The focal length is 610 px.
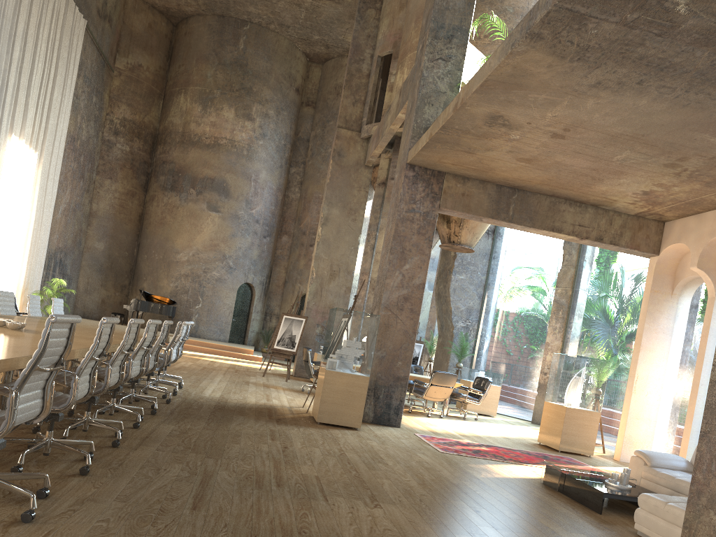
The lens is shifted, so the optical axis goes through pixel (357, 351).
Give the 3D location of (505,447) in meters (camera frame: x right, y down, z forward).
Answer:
(2.16, 1.40, 9.00)

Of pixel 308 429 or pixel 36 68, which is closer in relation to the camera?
pixel 308 429

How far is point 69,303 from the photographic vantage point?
812 inches

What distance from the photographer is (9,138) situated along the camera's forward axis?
1374cm

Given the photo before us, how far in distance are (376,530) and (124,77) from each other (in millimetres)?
22012

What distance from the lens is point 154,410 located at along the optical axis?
21.6 feet

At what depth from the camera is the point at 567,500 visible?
232 inches

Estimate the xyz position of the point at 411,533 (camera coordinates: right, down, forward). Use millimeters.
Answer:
(340, 1160, 3911)

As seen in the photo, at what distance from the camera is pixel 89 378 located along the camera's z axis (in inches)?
168

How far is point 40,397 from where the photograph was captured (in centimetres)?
330

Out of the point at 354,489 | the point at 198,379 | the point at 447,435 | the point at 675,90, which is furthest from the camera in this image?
the point at 198,379

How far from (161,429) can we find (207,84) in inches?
743

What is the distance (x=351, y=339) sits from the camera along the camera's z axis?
181ft

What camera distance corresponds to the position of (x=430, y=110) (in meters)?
9.02

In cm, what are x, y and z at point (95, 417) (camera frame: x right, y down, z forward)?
(-234, 58, 548)

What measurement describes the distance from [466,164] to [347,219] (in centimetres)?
754

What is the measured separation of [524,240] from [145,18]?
15242 mm

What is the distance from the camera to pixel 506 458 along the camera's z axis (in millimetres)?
7899

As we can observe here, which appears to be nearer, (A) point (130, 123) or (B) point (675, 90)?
(B) point (675, 90)

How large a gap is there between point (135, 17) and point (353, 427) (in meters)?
19.6

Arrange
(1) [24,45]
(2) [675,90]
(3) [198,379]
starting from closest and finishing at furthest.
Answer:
1. (2) [675,90]
2. (3) [198,379]
3. (1) [24,45]

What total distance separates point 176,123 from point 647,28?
20053 millimetres

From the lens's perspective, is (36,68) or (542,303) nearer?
(36,68)
